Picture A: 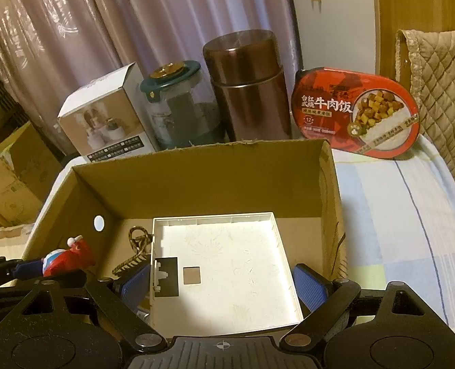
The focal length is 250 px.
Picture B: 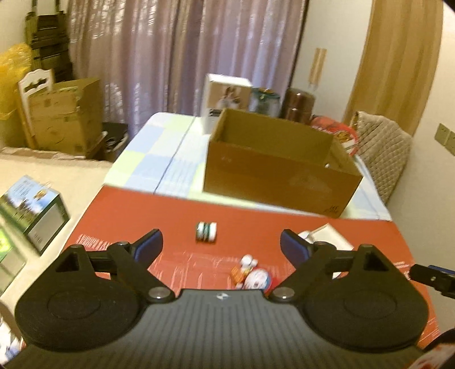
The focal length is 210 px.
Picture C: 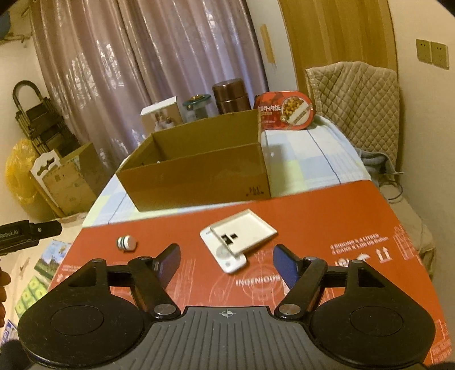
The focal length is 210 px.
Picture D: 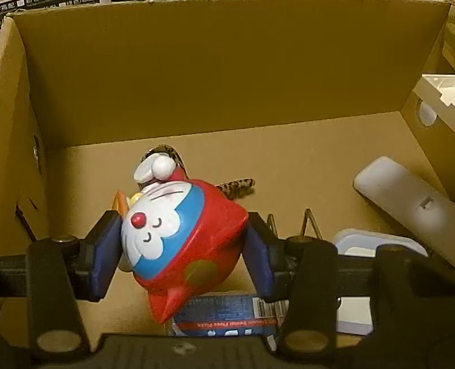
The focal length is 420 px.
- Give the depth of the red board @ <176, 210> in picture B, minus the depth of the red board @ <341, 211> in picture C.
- 5.8cm
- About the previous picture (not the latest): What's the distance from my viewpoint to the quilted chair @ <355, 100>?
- 62.9cm
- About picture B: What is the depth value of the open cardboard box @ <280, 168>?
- 39.7cm
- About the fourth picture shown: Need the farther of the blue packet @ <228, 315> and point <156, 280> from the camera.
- the blue packet @ <228, 315>
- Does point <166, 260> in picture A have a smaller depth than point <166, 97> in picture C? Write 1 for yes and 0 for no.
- 1
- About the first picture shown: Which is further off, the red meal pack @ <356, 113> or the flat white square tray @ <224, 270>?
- the red meal pack
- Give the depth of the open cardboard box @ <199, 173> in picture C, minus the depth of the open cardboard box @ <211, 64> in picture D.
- 13.5cm
